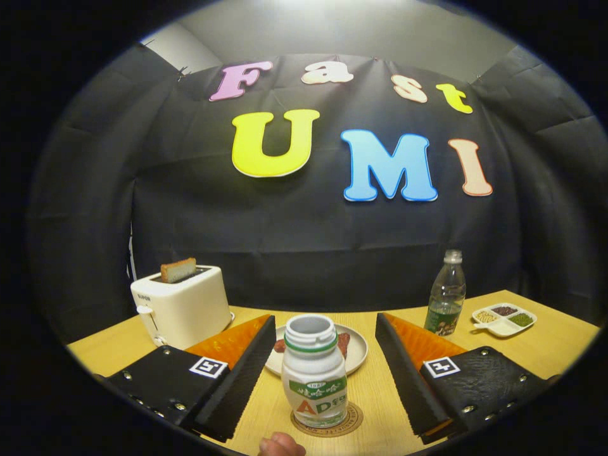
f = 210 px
Question: For this image, determine the depth of the plate located at x=357, y=355.
(a) 268 mm
(b) 130 mm
Answer: a

Question: Tell me the distance from the viewpoint to the surface at x=489, y=129.
(a) 593 mm
(b) 965 mm
Answer: a

Question: Would you say the surface at x=213, y=246 lies more than 370 mm from where the camera is?
(a) Yes
(b) No
Answer: a

Question: Could you figure out which of the toaster located at x=181, y=308 and the surface at x=377, y=201 is farther away?
(a) the surface at x=377, y=201
(b) the toaster located at x=181, y=308
Answer: a

Question: How far is the toaster located at x=181, y=308 to the surface at x=489, y=129?
(a) 9947 mm
(b) 1353 mm
(c) 2631 mm
(d) 5115 mm
Answer: b

Question: the surface at x=365, y=121 further than 1200 mm from cam
(a) Yes
(b) No
Answer: b

